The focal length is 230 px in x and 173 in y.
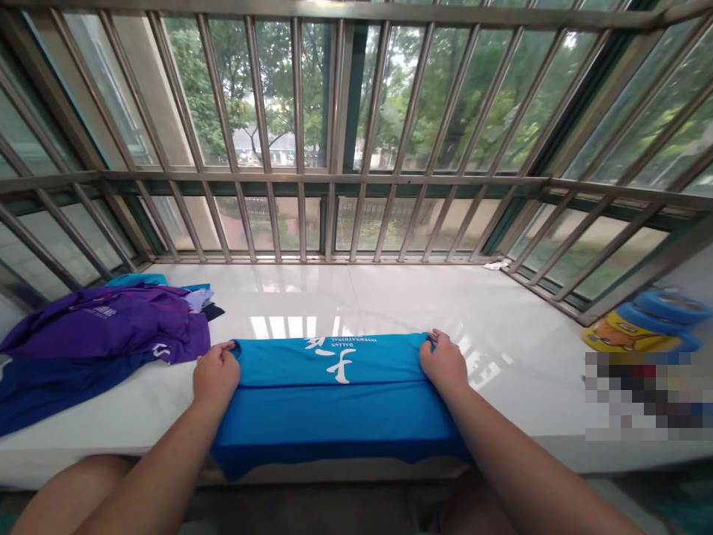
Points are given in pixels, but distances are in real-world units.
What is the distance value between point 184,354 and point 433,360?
1.835 ft

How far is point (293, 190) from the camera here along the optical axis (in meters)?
0.764

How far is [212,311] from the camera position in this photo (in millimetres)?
624

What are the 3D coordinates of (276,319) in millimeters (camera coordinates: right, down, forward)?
(-439, 371, 1210)

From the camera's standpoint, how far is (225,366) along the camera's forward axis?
0.429 m

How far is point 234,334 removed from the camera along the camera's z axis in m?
1.241

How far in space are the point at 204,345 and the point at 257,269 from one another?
463 mm

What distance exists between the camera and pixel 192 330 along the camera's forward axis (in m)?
0.542

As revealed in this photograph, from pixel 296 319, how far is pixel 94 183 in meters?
1.073

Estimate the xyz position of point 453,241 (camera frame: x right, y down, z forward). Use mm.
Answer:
(380, -142, 996)

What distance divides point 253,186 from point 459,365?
2.841ft

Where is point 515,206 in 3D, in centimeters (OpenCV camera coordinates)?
(59.3, -31.0, 96.4)

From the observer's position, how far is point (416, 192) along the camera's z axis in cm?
79.3

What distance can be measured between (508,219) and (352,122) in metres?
0.763

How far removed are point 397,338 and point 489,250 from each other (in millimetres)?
759

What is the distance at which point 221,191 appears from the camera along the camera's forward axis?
2.371 feet

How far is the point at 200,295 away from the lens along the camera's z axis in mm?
649

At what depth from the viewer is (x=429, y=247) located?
0.993 m
